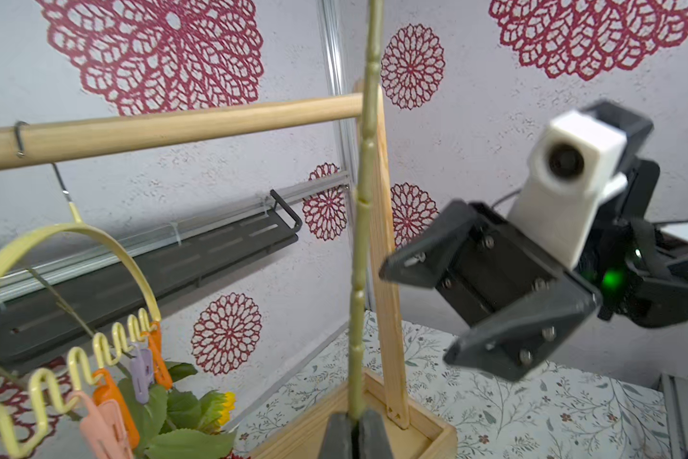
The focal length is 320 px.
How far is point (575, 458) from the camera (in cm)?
53.6
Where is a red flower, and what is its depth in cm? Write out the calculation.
Pixel: (152, 24)
Opposite edges: (47, 37), (261, 37)
Size in pixels = 261 − 47 = 214 px
Physical size ≈ 36.0 cm
Depth = focal length × physical size / size in pixels = 320 × 36.0 / 214 = 53.8 cm
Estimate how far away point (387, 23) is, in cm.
77.5
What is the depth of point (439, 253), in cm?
20.6
